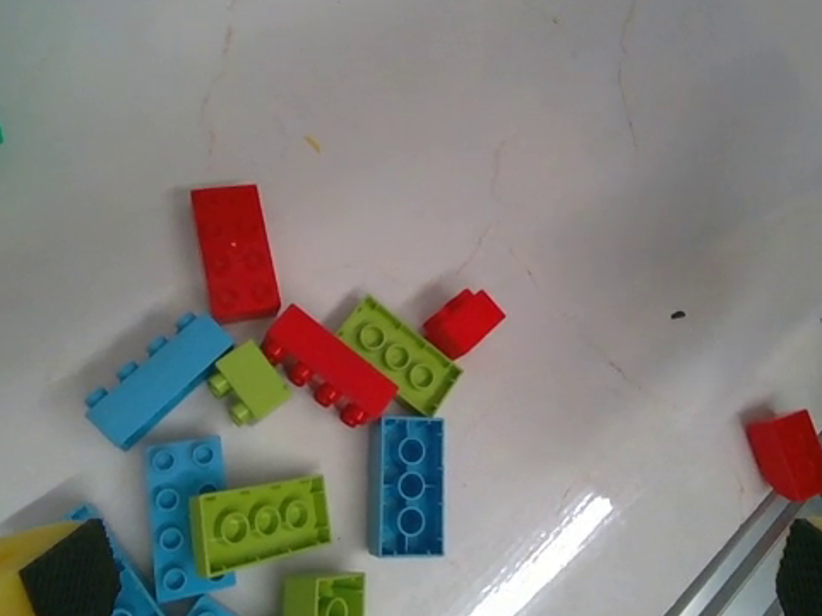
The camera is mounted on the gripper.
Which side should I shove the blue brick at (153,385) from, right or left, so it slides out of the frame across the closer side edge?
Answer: Right.
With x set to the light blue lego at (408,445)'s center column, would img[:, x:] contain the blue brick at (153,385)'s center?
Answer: No.
